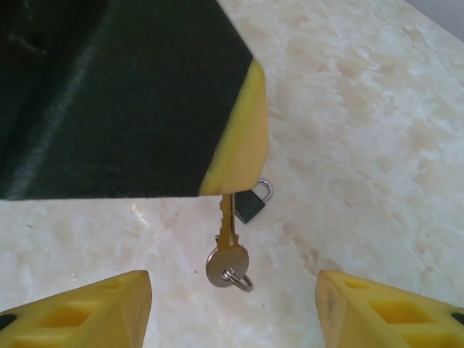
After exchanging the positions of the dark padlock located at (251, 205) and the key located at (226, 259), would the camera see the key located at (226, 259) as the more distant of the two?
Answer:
yes
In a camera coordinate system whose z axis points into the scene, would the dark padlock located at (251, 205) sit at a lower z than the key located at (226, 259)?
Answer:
no
